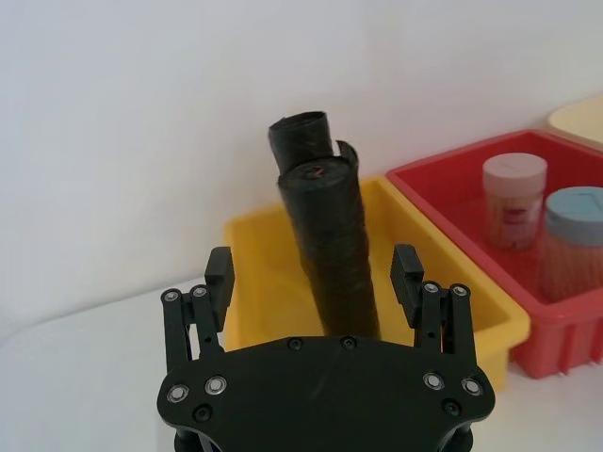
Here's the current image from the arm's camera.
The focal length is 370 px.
Give a pixel on any garbage bag, and its distance along the optical axis in metres.

(331, 246), 0.219 m

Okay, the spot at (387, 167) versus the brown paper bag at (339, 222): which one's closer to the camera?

brown paper bag not visible

